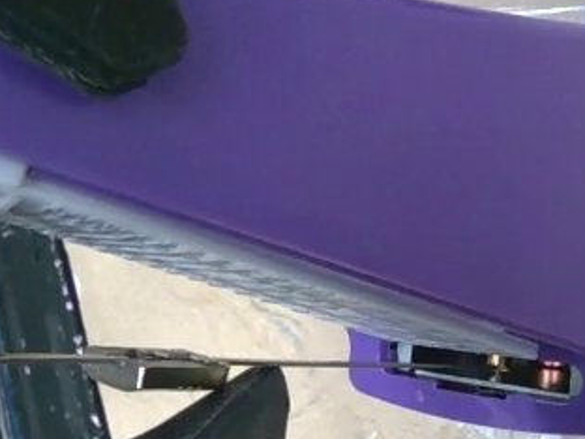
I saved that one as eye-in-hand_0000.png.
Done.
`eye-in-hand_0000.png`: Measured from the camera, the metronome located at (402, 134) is one hundred twenty-eight millimetres away.
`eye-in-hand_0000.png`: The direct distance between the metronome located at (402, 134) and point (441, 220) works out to sixteen millimetres.
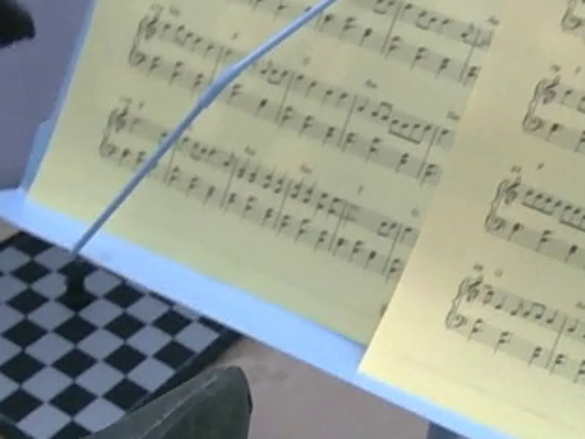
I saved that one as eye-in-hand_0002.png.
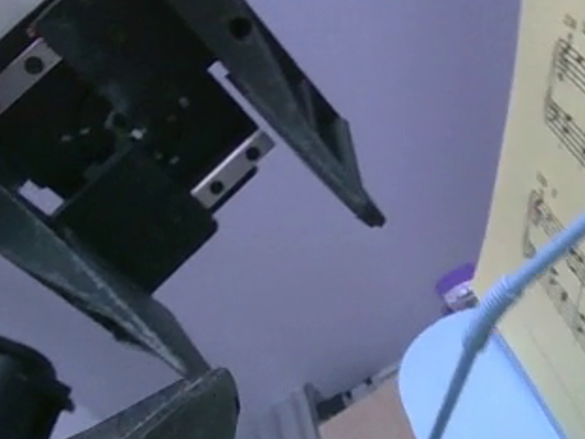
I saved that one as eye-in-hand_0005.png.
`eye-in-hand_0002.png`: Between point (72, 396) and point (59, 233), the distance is five hundred forty-nine millimetres.
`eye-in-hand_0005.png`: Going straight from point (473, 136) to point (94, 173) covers six hundred twenty-one millimetres.
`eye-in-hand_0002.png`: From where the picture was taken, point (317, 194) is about three hundred forty-two millimetres away.
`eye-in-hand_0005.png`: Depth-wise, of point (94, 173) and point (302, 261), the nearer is point (94, 173).
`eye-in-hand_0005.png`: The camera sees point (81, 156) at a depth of three hundred twenty-six millimetres.
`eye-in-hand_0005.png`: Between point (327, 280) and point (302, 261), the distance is thirty-nine millimetres.
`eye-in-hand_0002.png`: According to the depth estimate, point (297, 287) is three hundred forty-four millimetres from the camera.
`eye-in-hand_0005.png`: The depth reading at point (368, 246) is nine hundred twenty-seven millimetres.
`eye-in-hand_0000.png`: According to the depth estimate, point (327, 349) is three hundred thirteen millimetres from the camera.
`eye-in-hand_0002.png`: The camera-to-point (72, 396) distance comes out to eight hundred seventy-four millimetres.
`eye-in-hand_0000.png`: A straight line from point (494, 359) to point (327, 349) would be one hundred forty-two millimetres long.
